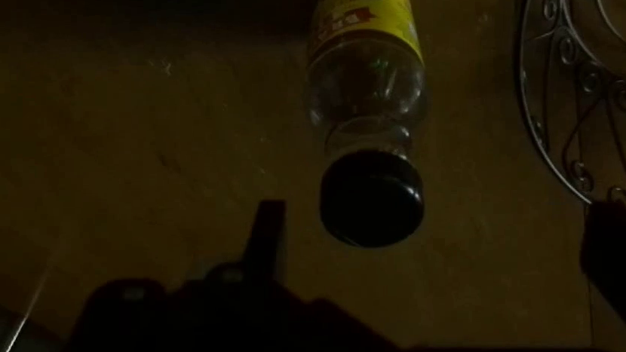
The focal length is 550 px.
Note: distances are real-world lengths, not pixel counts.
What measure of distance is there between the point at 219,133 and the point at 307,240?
0.442 feet

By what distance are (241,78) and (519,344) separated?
1.371 feet

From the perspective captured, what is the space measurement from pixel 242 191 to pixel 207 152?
0.048m

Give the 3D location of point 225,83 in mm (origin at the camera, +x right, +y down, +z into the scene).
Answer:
(-64, -68, 404)

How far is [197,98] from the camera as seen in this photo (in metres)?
0.415

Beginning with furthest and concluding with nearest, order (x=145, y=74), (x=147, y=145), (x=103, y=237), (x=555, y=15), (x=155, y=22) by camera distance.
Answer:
(x=103, y=237)
(x=147, y=145)
(x=145, y=74)
(x=155, y=22)
(x=555, y=15)

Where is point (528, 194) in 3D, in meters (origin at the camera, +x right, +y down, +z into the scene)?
(0.178, 0.015, 0.454)

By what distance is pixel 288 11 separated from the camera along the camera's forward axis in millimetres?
365

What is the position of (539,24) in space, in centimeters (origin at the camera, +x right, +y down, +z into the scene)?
(14.5, -9.7, 34.7)

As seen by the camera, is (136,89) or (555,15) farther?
(136,89)

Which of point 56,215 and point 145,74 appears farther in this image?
point 56,215

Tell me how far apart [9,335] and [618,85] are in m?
0.639

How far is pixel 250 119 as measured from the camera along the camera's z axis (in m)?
0.424

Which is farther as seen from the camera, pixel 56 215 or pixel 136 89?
pixel 56 215

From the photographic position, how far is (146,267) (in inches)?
21.69

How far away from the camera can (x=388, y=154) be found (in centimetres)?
20.8

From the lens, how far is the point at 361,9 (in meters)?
0.275

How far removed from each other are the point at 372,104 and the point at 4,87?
31.8 cm

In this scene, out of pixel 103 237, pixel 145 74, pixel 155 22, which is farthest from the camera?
pixel 103 237

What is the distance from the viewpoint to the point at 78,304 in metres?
0.601

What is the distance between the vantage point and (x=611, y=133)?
0.397 meters

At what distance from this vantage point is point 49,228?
0.523 m

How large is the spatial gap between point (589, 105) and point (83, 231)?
442 mm
